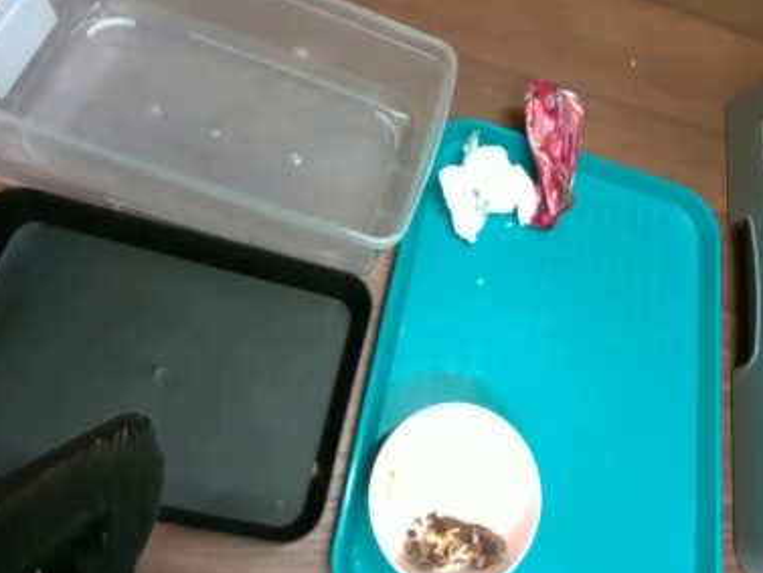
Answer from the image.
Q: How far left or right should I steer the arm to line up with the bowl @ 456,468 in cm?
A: Left by 1.6 centimeters
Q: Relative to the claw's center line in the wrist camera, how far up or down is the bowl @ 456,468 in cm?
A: Down by 30.4 centimeters
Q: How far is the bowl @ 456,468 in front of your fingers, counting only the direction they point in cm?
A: ~28.0 centimeters
